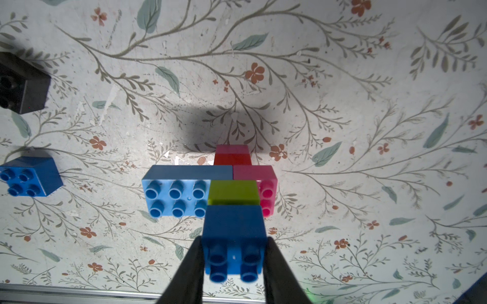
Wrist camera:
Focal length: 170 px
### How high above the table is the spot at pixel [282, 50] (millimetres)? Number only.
0

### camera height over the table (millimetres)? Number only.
158

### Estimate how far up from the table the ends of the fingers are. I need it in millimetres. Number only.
93

